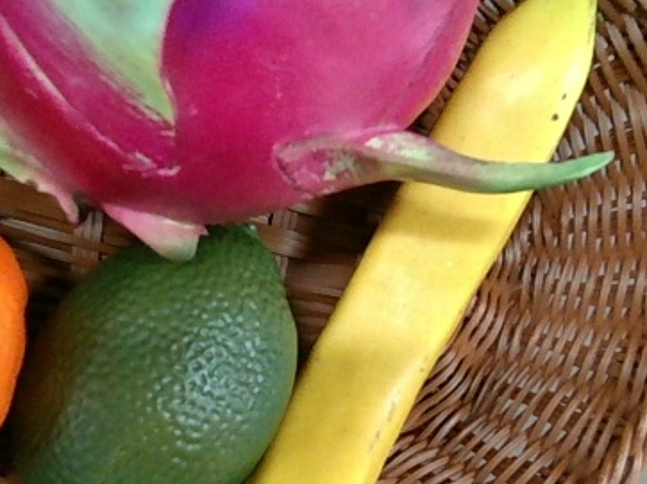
(1) the depth at the basket located at (x=621, y=327)? Measure in centimetres. Number only.
Solution: 22.4
(2) how far between the basket located at (x=621, y=327) and the spot at pixel (x=519, y=186)
Measure in centimetres. Number only.
Solution: 11.1
(3) Checking: how far is the spot at pixel (x=34, y=452) from my camera right now? Measure in centimetres. Number only.
Solution: 15.3
(4) Which is further off, the spot at pixel (x=451, y=270) or the spot at pixel (x=519, y=186)?
Solution: spot at pixel (x=451, y=270)
(5) Which is further into the scene, the spot at pixel (x=370, y=263) or the spot at pixel (x=413, y=143)?
Solution: spot at pixel (x=370, y=263)
(6) depth from camera for the spot at pixel (x=52, y=377)
Measure in centimetres. Number only.
Solution: 15.5
(7) How much distance separates the camera from the spot at pixel (x=92, y=184)? Measure in centimetres. Number only.
Solution: 14.3
